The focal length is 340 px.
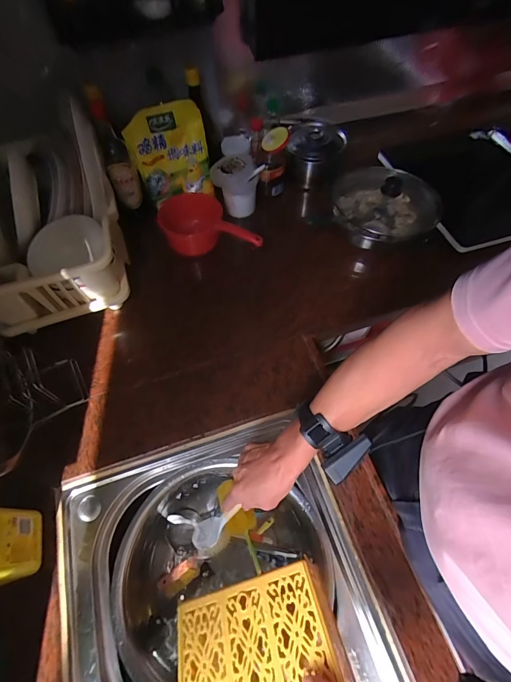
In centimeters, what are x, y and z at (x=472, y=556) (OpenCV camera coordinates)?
(18.8, 18.7, 29.0)

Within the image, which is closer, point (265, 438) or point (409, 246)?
point (265, 438)

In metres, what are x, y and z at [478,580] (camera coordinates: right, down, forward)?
(0.189, 0.203, 0.284)

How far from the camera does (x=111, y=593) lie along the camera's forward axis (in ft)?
1.631

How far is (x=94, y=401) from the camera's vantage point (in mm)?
609

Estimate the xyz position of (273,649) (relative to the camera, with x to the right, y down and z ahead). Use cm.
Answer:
(1.9, 33.7, 36.7)

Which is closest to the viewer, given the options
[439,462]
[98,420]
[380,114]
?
[439,462]

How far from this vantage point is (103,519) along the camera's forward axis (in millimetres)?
535

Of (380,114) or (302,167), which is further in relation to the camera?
(380,114)

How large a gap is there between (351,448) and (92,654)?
44.6 cm

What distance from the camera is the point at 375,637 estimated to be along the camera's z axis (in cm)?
45.6

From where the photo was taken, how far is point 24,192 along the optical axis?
630 millimetres

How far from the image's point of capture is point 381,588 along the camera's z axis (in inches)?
18.58

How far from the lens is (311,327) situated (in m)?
0.679

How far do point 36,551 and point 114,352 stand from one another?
336 mm

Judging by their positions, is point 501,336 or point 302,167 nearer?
point 501,336

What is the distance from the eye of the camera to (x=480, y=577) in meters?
0.282

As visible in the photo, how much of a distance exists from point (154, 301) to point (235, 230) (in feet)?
0.762

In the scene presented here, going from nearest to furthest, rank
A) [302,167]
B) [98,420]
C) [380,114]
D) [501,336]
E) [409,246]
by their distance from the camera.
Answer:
1. [501,336]
2. [98,420]
3. [409,246]
4. [302,167]
5. [380,114]

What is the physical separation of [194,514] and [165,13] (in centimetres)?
89.7

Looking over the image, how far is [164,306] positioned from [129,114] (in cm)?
46.1

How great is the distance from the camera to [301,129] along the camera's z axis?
0.927 metres

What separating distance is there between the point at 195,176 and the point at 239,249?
22.9cm
